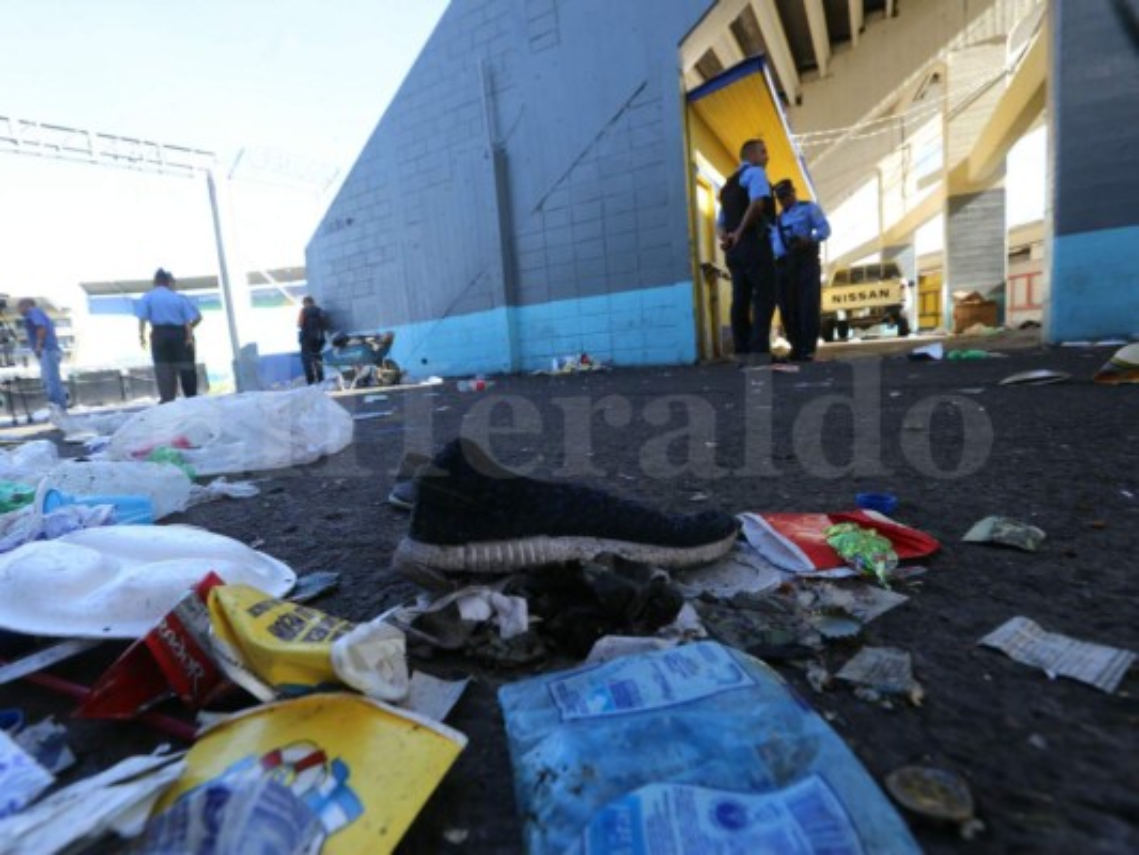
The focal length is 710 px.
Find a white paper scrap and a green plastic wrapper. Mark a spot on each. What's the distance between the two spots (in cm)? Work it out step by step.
White paper scrap: at (1061, 653), depth ≈ 42.4 cm
Green plastic wrapper: at (864, 550), depth ≈ 55.0 cm
Offset in the image plane ≈ 7.5 cm
Depth offset = 55.0 − 42.4 = 12.6 cm
Straight-line distance = √(offset in the image plane² + depth offset²) = √(7.5² + 12.6²) = 14.7 cm
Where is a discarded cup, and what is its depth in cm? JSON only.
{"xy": [118, 503], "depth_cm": 81.2}
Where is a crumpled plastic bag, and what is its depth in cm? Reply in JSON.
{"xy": [240, 430], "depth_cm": 124.8}
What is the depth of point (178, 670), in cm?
41.6
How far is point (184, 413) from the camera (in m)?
1.250
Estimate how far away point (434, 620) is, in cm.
48.6
